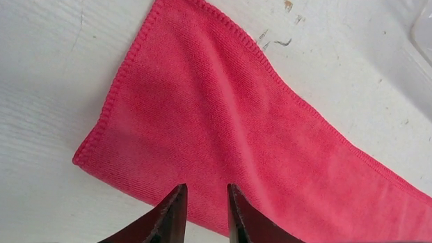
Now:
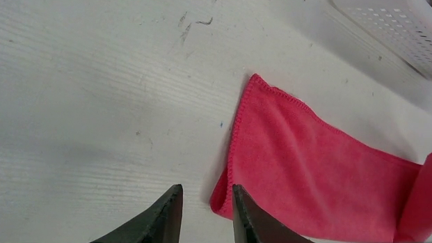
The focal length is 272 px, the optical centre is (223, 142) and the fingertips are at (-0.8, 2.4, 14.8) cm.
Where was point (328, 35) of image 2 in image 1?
[400, 72]
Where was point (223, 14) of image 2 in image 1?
[302, 37]
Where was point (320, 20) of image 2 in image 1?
[396, 56]
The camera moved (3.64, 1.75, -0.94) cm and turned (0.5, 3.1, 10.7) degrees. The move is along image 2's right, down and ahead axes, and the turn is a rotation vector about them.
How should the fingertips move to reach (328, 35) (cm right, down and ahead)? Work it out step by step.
Match in image 1: (400, 72)
Lens distortion: small
With the camera's turn undone = (400, 72) rotated by (-0.5, -3.1, -10.7) degrees = (364, 47)
Disparity in x = 364 − 328 = 36 px
Pixels from centre = 364 − 223 = 141 px
Depth = (focal length × move right − pixels from centre × move ahead) / disparity = (272 × 3.64 − 141 × (-0.94)) / 36 = (990.08 − (-132.54)) / 36 = 1122.62 / 36 = 31.2 cm
Right of the camera ≈ 12.1 cm
Down from the camera ≈ -12.4 cm
From the fingertips = (right, down, depth) − fingertips = (12.1, -12.4, 31.2) − (-0.8, 2.4, 14.8) = (12.9, -14.8, 16.4) cm
Between the fingers? no
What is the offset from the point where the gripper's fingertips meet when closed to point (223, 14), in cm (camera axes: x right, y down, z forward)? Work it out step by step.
Match in image 1: (302, 37)
Lens distortion: small
With the camera's turn undone = (302, 37) rotated by (-0.5, -3.1, -10.7) degrees = (266, 30)
Disparity in x = 266 − 223 = 43 px
Pixels from centre = 266 − 223 = 43 px
Depth = (focal length × move right − pixels from centre × move ahead) / disparity = (272 × 3.64 − 43 × (-0.94)) / 43 = (990.08 − (-40.42)) / 43 = 1030.5 / 43 = 24.0 cm
Right of the camera = (x − centre x) × depth / focal length = (223 − 223) × 24.0 / 272 = 0.0 cm
Down from the camera = (y − centre y) × depth / focal length = (14 − 142) × 24.0 / 272 = -11.3 cm
From the fingertips = (right, down, depth) − fingertips = (0.0, -11.3, 24.0) − (-0.8, 2.4, 14.8) = (0.8, -13.7, 9.2) cm
Between the fingers? no
